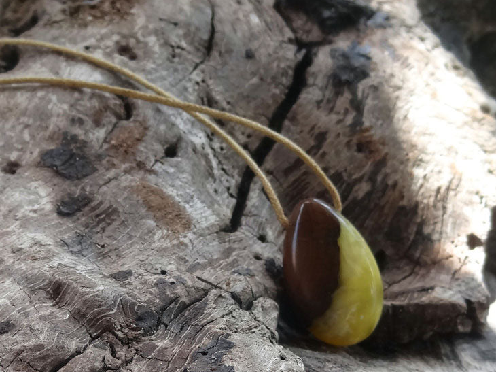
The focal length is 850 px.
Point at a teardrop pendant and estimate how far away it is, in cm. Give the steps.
Position in the image: (330, 275)
Opposite edges: (306, 199), (355, 343)
Span in pixels = √((355 - 306)² + (343 - 199)²) = 152 px
Physical span ≈ 2.9 cm
Distance = focal length · physical span / span in pixels = 850 · 2.9 / 152 = 16.2 cm
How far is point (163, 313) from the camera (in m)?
0.141
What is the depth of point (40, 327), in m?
0.136
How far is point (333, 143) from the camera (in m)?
0.191
